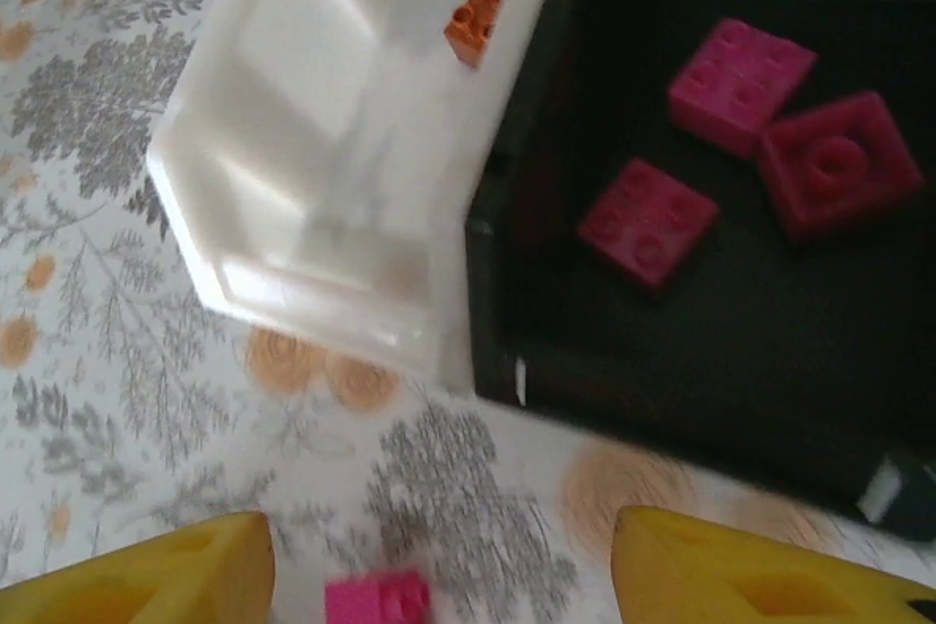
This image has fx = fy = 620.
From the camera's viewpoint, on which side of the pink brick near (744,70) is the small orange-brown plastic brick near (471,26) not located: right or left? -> Right
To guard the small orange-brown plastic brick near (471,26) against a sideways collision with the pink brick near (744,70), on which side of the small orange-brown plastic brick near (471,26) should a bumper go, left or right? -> Right
